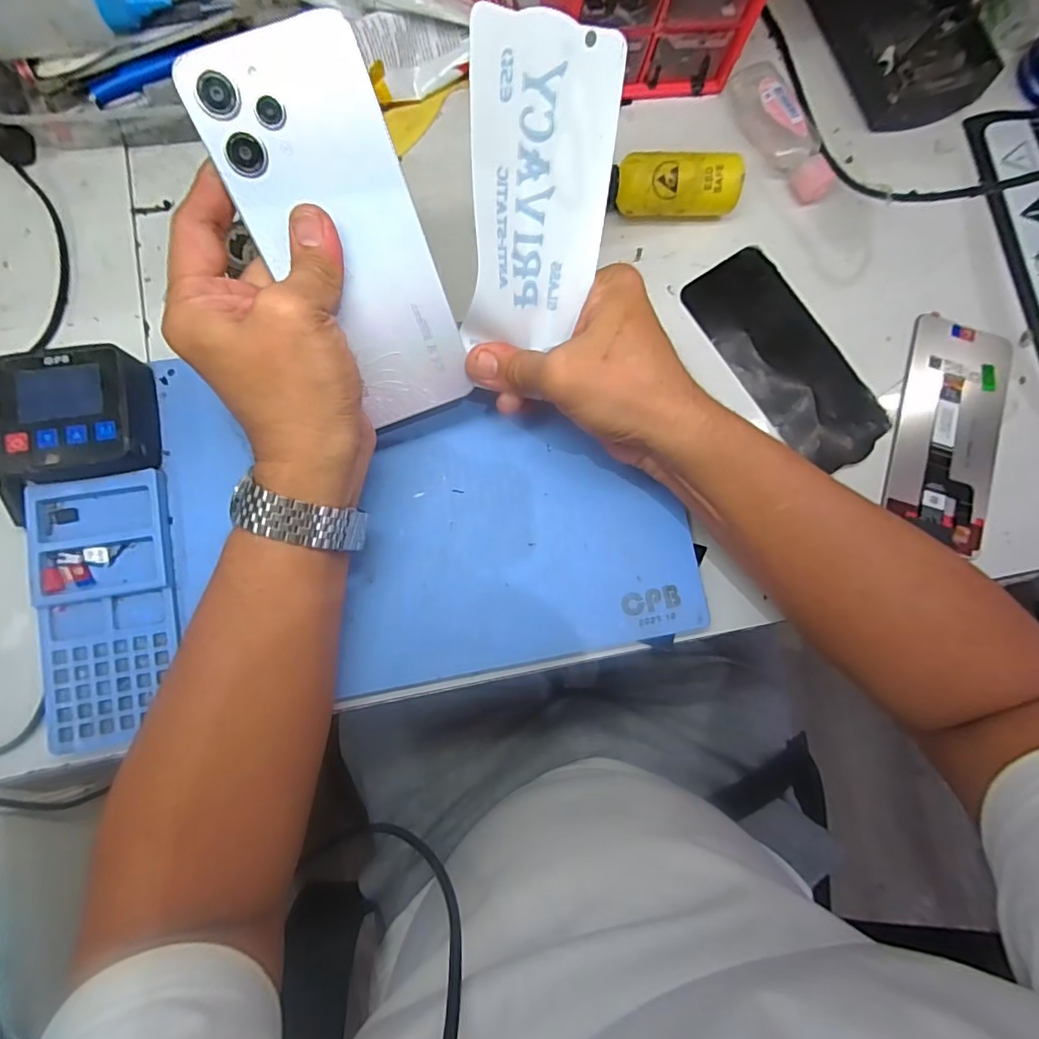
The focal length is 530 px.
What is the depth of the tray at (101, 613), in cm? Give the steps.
Edge pixels: (92, 479), (119, 752)
Physical size ≈ 15.8 cm
Size in the image = √((119 - 92)² + (752 - 479)²) = 274 px
Distance = focal length × physical size / size in the image = 530 × 15.8 / 274 = 30.6 cm
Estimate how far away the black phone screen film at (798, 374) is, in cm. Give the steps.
Edge pixels: (713, 267), (862, 460)
Physical size ≈ 16.6 cm
Size in the image = √((862 - 713)² + (460 - 267)²) = 244 px
Distance = focal length × physical size / size in the image = 530 × 16.6 / 244 = 36.1 cm
